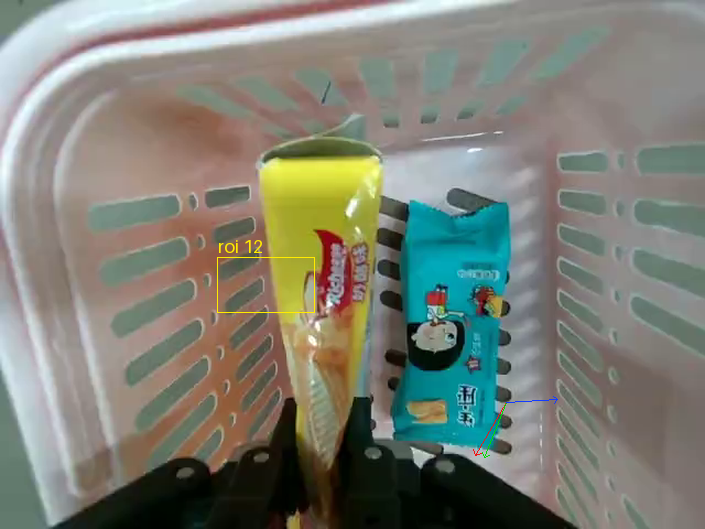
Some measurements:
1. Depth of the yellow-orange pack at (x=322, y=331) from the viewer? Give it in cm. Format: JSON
{"value_cm": 11.9}
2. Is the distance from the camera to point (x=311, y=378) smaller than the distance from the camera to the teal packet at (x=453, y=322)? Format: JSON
{"value": true}
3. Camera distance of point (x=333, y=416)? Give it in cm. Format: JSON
{"value_cm": 12.0}
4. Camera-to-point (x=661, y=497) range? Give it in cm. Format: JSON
{"value_cm": 14.5}
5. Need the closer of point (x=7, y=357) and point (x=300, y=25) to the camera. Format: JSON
{"value": "point (x=300, y=25)"}
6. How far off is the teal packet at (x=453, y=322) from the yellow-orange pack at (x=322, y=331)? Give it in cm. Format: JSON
{"value_cm": 10.8}
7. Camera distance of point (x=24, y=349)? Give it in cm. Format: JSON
{"value_cm": 10.6}
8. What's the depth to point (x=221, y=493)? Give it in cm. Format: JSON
{"value_cm": 9.1}
